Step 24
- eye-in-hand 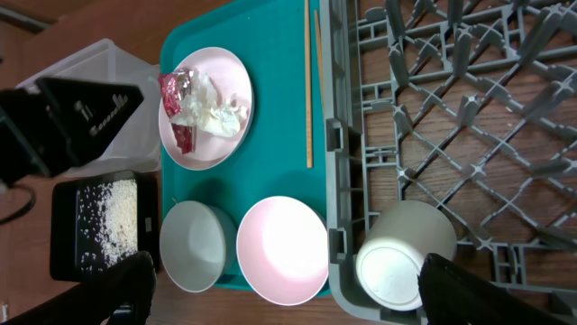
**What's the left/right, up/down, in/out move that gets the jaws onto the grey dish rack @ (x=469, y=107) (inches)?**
To land the fingertips on the grey dish rack @ (x=469, y=107), translate the gripper 5.5 inches right, 0.6 inches up and 5.8 inches forward.

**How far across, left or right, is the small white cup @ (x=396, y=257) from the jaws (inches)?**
Taken left-right from the claw, the small white cup @ (x=396, y=257) is located 3.1 inches right.

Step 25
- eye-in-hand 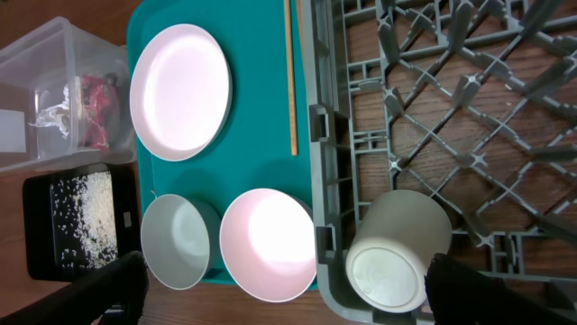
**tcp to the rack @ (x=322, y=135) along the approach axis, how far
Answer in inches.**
In the pointing direction, the distance still to close between the jaws and the rack @ (x=322, y=135) is 6.0 inches.

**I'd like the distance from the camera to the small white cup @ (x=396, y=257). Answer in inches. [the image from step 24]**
From where the picture was taken, the small white cup @ (x=396, y=257) is about 8.2 inches away.

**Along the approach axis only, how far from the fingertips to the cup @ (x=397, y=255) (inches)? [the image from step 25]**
The approach-axis offset between the TCP and the cup @ (x=397, y=255) is 2.9 inches.

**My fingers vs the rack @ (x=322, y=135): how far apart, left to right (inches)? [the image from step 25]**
For the fingers to line up with the rack @ (x=322, y=135), the hand should shift 1.1 inches right.

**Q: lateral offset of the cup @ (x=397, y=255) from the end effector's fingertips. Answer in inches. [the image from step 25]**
The lateral shift required before the jaws line up with the cup @ (x=397, y=255) is 2.8 inches right.

